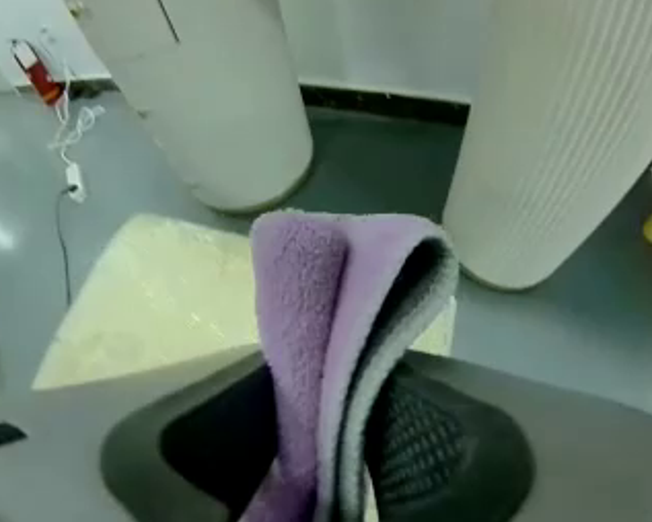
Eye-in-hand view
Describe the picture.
A gripper holds a folded purple and grey cloth above a grey floor, with two tall white rounded units standing near the wall.
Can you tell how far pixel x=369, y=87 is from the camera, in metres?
Roughly 0.848 meters
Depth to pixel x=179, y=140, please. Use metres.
Roughly 0.569 meters
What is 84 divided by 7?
84 divided by 7 is 12.
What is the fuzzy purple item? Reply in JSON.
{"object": "folded cloth"}
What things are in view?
A folded cloth, dark gripper fingers, a pale yellow surface, two white rounded units, a white cable and a red object are in view.
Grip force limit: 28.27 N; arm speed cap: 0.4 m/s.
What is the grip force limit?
28.27 N
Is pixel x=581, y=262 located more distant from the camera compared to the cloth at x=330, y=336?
Yes
